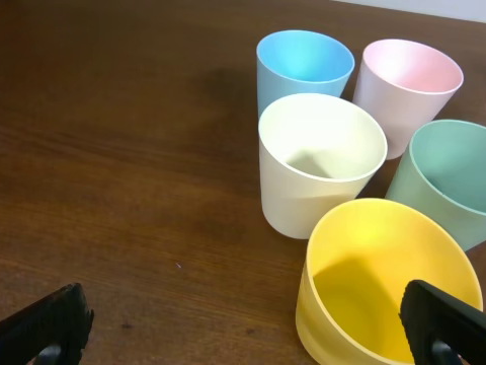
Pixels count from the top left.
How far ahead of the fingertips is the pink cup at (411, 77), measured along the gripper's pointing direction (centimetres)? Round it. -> roughly 23 cm
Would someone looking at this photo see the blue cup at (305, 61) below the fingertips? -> nope
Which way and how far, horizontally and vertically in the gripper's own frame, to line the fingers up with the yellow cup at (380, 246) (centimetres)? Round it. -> right by 7 cm; down by 4 cm
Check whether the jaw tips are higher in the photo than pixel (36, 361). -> yep
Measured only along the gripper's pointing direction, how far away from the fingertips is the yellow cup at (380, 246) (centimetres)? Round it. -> roughly 8 cm
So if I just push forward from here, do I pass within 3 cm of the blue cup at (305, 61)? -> nope
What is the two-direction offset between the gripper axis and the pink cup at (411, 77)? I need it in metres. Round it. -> right by 0.14 m; up by 0.03 m
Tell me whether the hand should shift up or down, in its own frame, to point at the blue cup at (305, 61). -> up
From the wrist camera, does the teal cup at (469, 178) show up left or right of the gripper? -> right
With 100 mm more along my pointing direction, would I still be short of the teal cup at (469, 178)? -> yep
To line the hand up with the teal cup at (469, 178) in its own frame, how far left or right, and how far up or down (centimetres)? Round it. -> right by 16 cm; down by 3 cm
